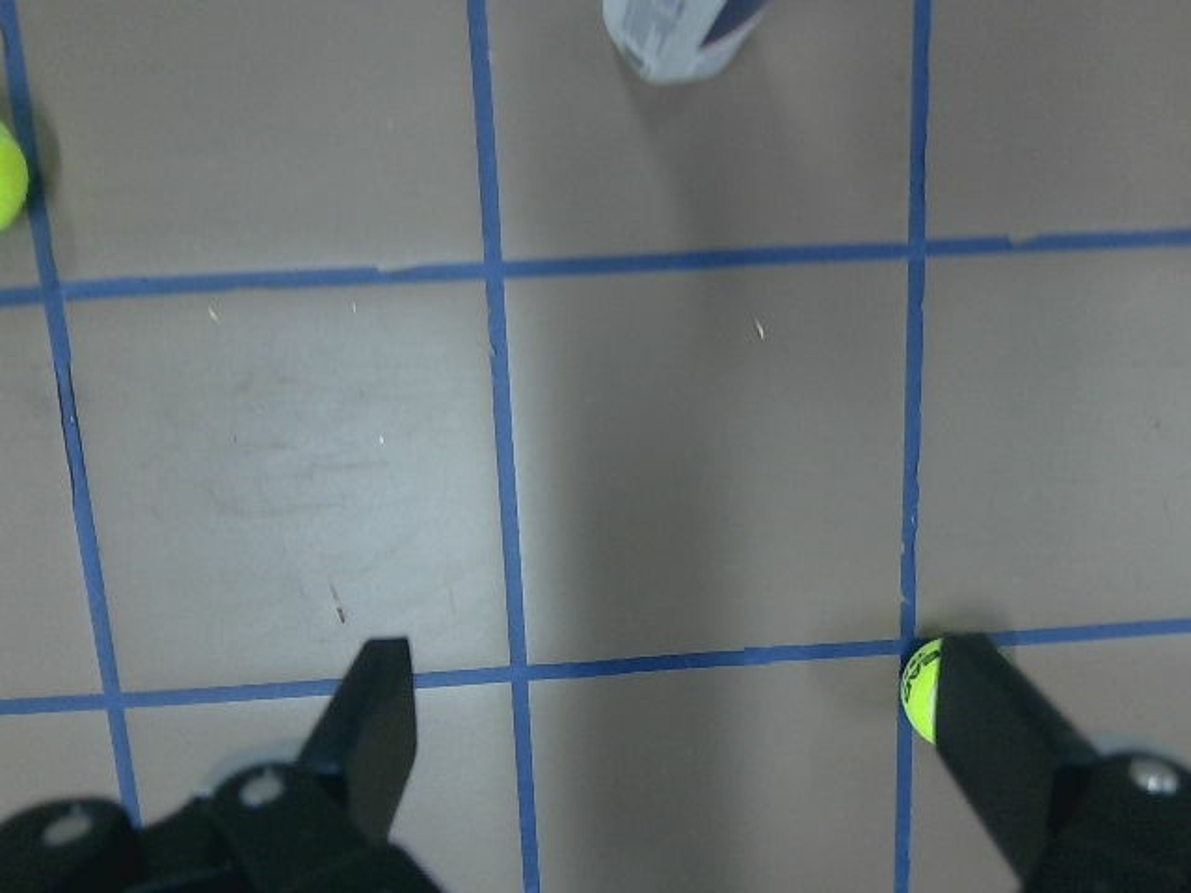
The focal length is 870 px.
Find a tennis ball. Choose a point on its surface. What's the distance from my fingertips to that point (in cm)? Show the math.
Where the fingertips would meet: pixel (673, 654), depth: about 15.9 cm
Tennis ball: pixel (920, 678), depth: about 50.4 cm
Ahead = object depth - fingertip depth = 50.4 - 15.9 = 34.5 cm
Right of the fingertips: about 16.8 cm
Down from the fingertips: about 9.8 cm
Total distance = sqrt(ahead^2 + right^2 + down^2) = sqrt(34.5^2 + 16.8^2 + 9.8^2) = 39.6 cm
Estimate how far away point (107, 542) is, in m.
0.495
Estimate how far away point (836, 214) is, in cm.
48.8
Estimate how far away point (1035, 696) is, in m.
0.119
